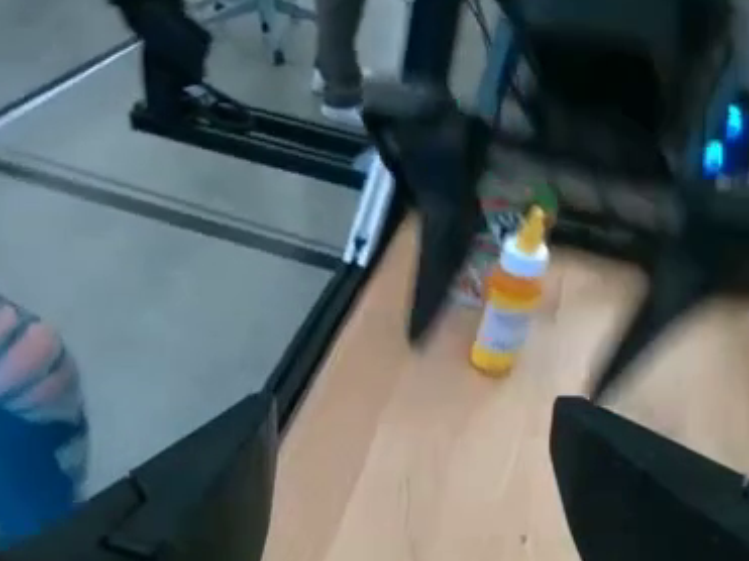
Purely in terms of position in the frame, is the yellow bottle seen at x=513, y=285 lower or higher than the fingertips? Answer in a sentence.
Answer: In the frame, the yellow bottle seen at x=513, y=285 appears higher than the fingertips.
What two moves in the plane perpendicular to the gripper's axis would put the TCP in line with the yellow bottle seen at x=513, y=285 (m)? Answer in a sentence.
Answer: Move the gripper 0.08 metres to the right and 0.07 metres down.
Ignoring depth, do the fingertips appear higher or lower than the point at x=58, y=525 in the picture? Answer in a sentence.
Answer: In the picture, the fingertips appear higher than the point at x=58, y=525.
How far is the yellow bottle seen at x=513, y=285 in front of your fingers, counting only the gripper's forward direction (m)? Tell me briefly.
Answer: Approximately 0.29 metres.
